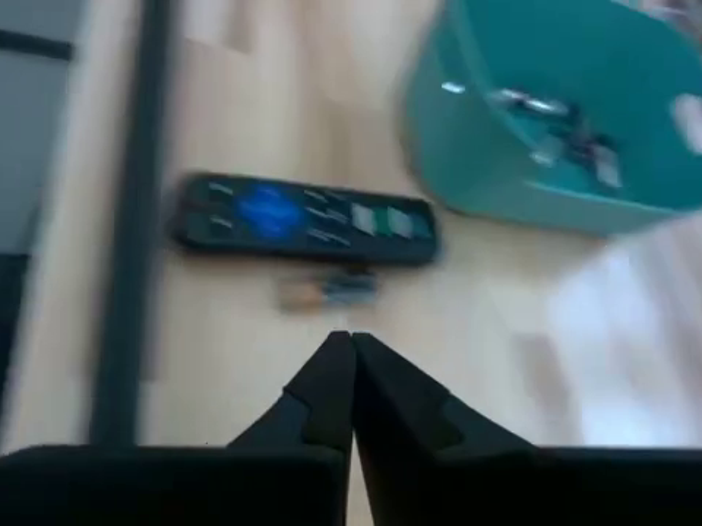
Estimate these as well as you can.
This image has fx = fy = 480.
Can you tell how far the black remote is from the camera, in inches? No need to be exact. Roughly 9 inches.
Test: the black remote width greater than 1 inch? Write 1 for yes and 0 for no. 1
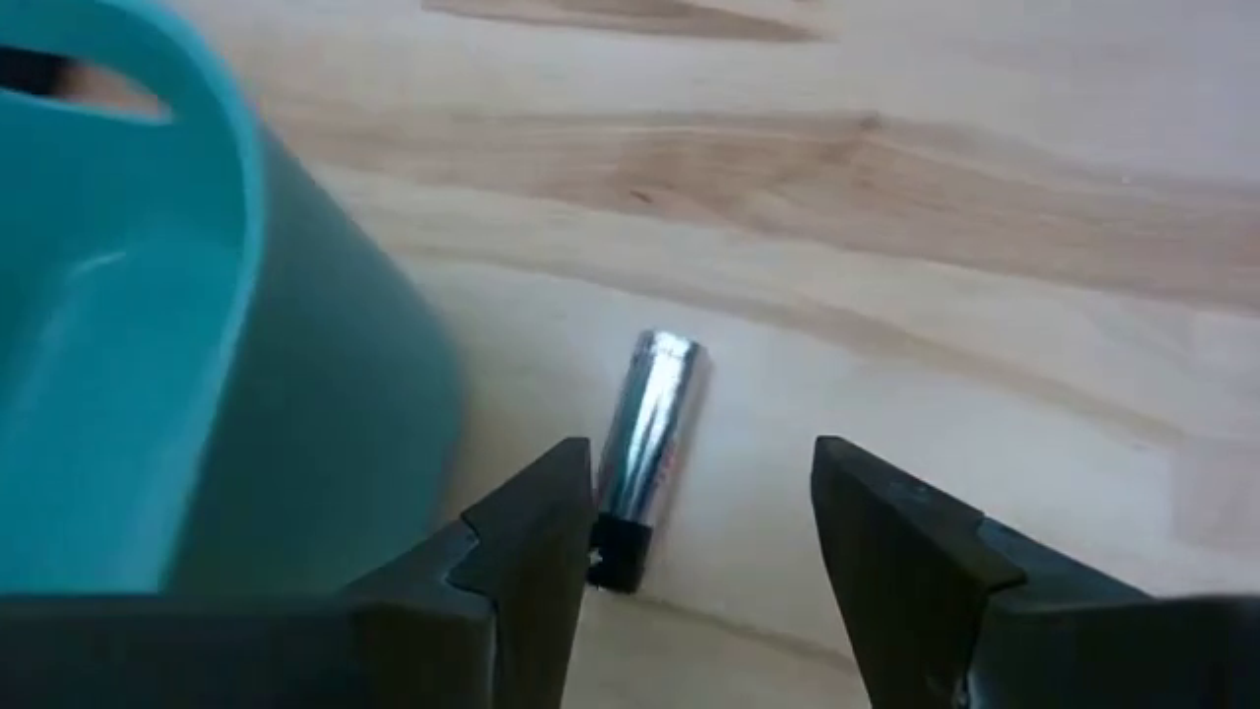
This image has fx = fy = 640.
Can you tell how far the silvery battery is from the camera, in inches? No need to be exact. Roughly 5 inches.
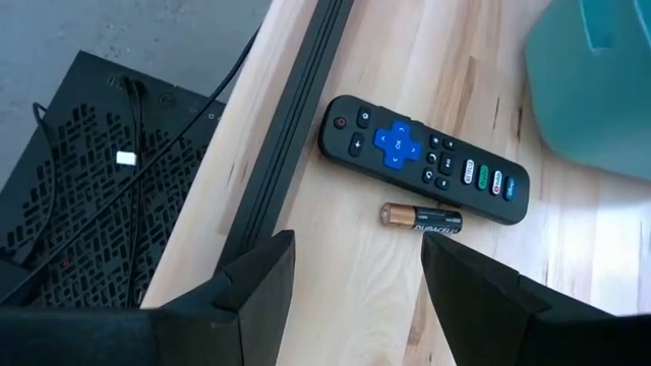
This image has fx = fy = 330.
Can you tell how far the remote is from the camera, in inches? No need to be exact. Roughly 7 inches.
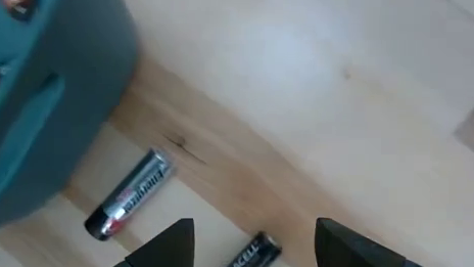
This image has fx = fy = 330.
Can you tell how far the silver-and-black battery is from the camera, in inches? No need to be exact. Roughly 6 inches.
